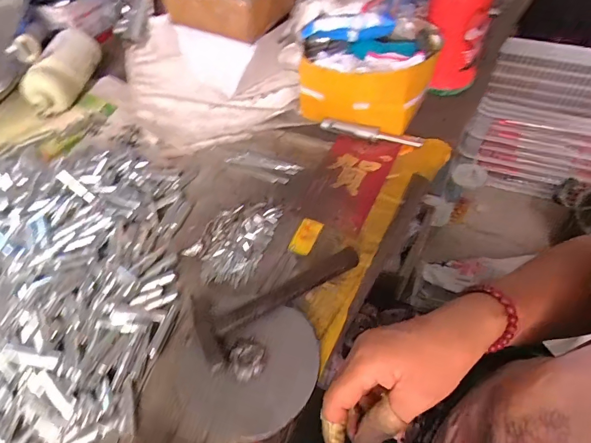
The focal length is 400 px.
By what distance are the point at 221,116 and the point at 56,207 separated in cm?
25.9

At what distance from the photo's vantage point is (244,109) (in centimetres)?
60.5

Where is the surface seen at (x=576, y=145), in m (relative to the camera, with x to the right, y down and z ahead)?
(0.770, -0.209, 1.096)

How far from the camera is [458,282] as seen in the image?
0.972 metres

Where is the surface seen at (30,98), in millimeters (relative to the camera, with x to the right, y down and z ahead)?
(-384, -178, 579)

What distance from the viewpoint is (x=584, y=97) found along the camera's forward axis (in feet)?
4.242

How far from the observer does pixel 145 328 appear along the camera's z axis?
385mm

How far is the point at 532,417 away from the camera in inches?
12.03

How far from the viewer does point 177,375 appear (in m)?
0.363

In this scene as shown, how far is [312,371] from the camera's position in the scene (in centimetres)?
35.8

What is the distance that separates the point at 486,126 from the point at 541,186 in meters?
0.265

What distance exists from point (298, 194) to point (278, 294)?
143 millimetres

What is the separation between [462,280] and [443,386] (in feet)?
2.402

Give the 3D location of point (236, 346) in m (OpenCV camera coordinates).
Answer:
(-0.053, 0.113, 0.364)

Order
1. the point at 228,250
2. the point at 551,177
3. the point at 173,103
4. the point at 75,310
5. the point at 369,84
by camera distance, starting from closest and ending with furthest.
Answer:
the point at 75,310
the point at 228,250
the point at 369,84
the point at 173,103
the point at 551,177

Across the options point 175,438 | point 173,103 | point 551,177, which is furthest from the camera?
point 551,177

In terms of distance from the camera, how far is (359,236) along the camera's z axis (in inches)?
17.88

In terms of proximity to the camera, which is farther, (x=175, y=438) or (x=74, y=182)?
(x=74, y=182)

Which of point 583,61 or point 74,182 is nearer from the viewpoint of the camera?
point 74,182

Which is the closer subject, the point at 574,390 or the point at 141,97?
the point at 574,390

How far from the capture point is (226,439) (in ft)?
1.092

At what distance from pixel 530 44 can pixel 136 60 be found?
1.180 meters

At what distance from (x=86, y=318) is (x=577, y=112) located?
5.004ft
